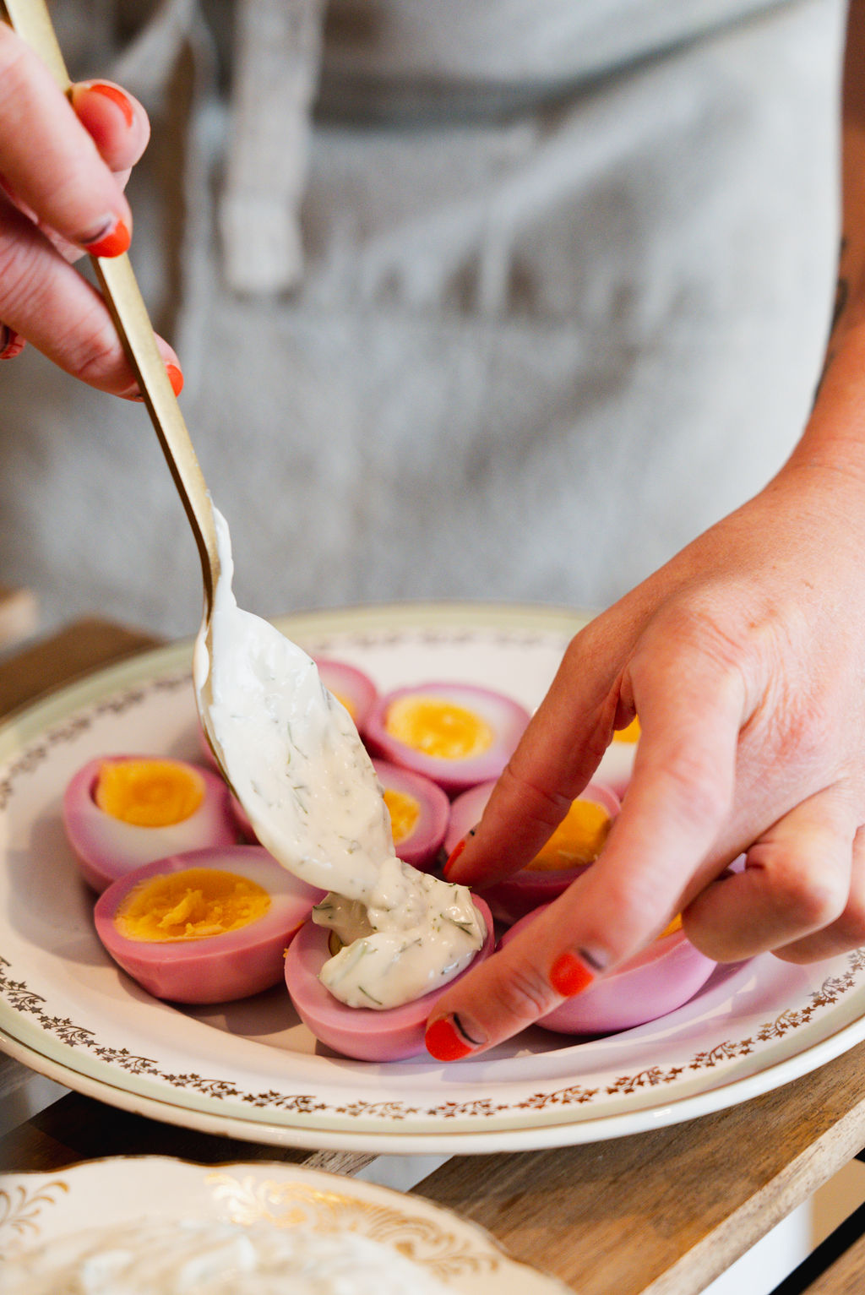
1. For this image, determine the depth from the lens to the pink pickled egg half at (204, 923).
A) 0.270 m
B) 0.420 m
B
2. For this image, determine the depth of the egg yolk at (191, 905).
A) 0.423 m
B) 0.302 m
A
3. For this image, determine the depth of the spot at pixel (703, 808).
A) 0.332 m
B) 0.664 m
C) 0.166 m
A
